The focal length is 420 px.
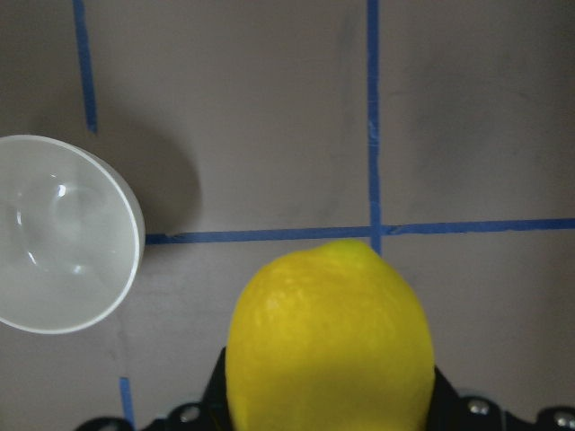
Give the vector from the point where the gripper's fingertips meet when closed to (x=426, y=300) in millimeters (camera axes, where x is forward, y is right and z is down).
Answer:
(233, 117, 22)

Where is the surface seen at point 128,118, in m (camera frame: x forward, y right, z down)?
(0.361, -0.140, -0.084)

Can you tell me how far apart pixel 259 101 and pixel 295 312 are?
27.1 centimetres

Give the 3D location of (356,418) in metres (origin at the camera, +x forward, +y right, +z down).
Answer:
(0.114, 0.018, 0.056)

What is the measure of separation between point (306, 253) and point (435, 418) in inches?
2.40

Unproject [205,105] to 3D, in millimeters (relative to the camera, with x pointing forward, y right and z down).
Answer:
(359, -72, -95)

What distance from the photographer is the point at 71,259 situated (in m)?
0.381

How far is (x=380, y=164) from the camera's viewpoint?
0.369 meters

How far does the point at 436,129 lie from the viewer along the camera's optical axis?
36.3 cm

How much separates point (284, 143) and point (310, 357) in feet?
0.886

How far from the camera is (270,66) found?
1.158 ft

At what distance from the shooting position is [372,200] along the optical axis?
37.5cm

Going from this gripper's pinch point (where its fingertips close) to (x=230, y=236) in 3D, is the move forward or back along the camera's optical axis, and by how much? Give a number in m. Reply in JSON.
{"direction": "forward", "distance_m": 0.221}

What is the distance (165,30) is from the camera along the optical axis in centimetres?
34.8

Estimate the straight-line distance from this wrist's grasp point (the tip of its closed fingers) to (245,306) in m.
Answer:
0.046

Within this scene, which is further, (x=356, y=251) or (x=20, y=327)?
(x=20, y=327)

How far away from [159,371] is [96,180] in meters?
0.192

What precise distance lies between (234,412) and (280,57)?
0.299 meters

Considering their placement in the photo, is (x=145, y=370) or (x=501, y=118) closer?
(x=501, y=118)

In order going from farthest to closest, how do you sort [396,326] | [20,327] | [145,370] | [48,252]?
[145,370], [48,252], [20,327], [396,326]

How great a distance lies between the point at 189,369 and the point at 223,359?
0.294 m

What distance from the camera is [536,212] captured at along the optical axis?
0.377 meters

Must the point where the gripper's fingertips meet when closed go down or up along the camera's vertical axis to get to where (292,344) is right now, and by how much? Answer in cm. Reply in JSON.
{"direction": "up", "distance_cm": 2.1}

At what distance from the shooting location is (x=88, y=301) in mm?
349

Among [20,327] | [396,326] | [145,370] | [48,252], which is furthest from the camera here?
[145,370]

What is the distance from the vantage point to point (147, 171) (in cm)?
37.0

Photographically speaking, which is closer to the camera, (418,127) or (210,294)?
(418,127)
